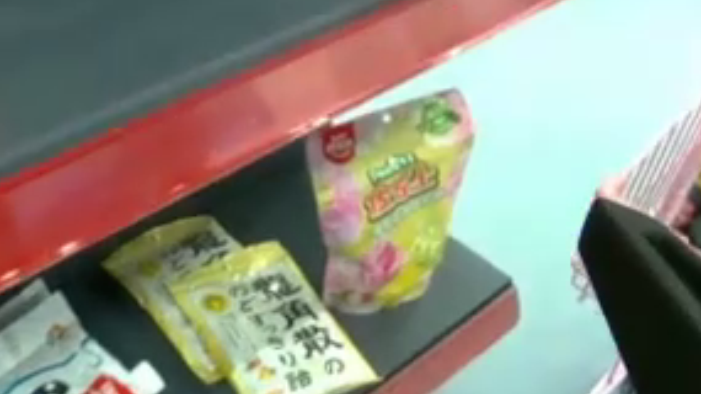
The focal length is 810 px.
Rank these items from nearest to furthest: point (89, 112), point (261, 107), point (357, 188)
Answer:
point (89, 112) < point (261, 107) < point (357, 188)

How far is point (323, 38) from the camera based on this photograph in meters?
0.399

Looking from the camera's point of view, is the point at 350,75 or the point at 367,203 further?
the point at 367,203

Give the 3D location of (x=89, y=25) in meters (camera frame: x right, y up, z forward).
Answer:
(-0.129, 0.085, 0.389)

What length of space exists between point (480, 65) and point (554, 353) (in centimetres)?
103.0

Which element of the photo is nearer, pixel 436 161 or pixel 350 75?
pixel 350 75

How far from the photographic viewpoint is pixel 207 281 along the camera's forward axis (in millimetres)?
778

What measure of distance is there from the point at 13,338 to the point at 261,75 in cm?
42.2

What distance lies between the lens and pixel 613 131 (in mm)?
2125

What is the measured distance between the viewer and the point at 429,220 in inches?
31.28

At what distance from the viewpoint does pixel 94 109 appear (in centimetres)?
33.2

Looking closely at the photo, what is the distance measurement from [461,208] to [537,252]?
0.184m

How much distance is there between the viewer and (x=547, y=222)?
5.916 ft

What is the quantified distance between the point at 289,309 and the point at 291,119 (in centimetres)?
40.4

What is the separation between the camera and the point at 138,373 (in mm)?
685

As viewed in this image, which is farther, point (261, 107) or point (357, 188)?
point (357, 188)

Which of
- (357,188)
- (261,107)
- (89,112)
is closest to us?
(89,112)

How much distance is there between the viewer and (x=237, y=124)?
0.372 meters

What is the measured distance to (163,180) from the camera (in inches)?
13.85

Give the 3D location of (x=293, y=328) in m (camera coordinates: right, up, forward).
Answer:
(-0.054, -0.125, 0.753)

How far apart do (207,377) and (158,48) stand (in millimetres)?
422

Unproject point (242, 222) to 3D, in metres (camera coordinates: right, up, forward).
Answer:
(-0.120, -0.030, 0.880)

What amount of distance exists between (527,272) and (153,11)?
137.2 centimetres
